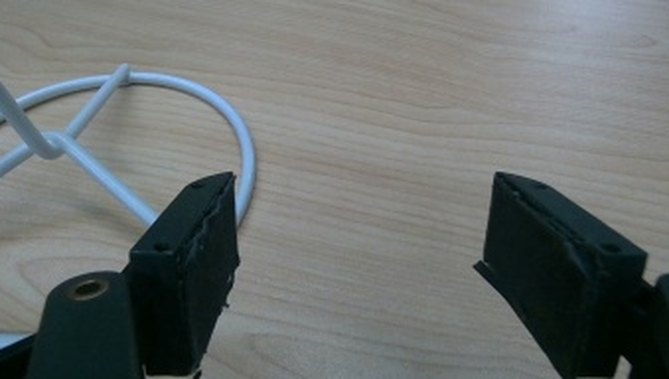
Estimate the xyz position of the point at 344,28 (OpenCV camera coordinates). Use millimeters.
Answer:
(6, -95, 248)

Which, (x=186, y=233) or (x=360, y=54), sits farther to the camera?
(x=360, y=54)

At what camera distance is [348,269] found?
15.7 cm

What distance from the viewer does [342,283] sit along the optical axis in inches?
6.07

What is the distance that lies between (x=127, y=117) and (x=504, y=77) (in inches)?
7.51

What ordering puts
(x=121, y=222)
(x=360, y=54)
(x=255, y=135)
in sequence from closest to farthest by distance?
(x=121, y=222)
(x=255, y=135)
(x=360, y=54)

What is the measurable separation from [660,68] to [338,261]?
0.700ft

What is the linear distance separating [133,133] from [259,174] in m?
0.07

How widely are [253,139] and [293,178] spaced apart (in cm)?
2.9

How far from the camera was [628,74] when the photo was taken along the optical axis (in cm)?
23.0

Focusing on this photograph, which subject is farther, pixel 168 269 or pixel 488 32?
pixel 488 32

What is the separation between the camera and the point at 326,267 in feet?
0.52

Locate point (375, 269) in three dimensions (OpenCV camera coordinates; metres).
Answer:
(0.015, 0.029, 0.158)

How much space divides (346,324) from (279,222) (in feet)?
0.15

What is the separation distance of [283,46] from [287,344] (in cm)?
16.2

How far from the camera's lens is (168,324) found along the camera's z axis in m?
0.07

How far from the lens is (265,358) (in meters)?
0.14

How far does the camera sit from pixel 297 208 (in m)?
0.17

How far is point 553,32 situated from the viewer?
25.2 cm

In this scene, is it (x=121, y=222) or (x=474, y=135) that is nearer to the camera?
(x=121, y=222)

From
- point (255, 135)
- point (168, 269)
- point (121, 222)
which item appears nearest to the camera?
point (168, 269)

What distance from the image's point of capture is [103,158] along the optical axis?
0.18 m

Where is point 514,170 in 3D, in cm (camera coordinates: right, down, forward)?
(7.8, -0.8, 18.8)
